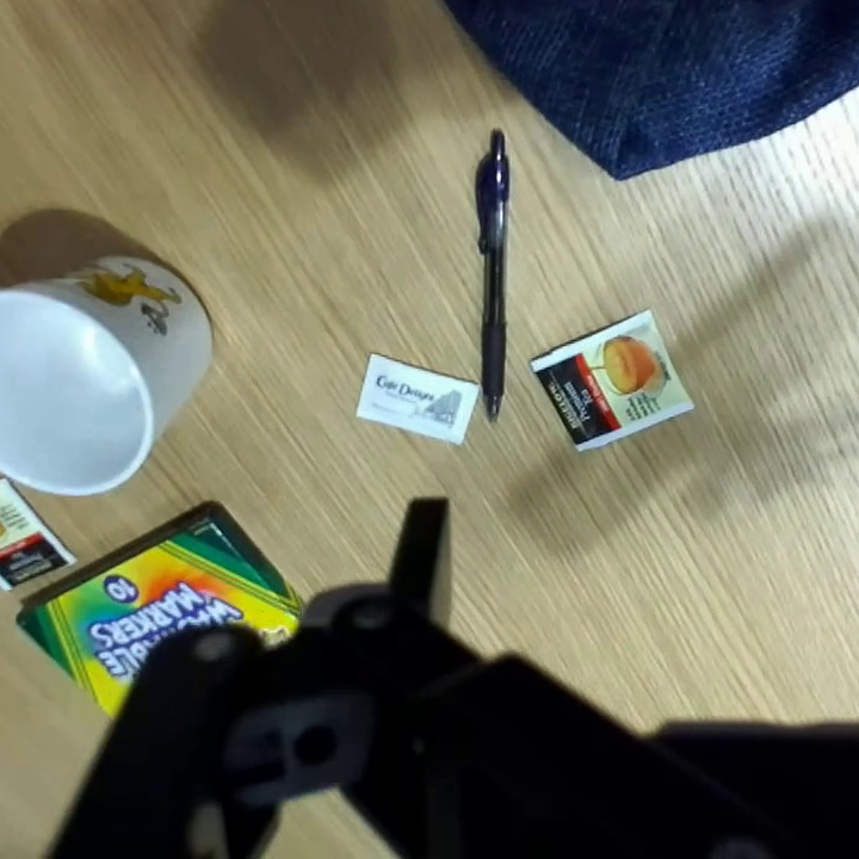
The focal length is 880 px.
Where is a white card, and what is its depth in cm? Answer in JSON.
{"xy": [419, 401], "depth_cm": 45.1}
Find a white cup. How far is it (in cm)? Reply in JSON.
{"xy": [68, 356], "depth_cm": 43.3}
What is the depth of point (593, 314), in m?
0.422
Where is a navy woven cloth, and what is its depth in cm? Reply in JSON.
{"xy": [662, 79], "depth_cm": 36.9}
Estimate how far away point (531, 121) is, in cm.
38.4
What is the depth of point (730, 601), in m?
0.491
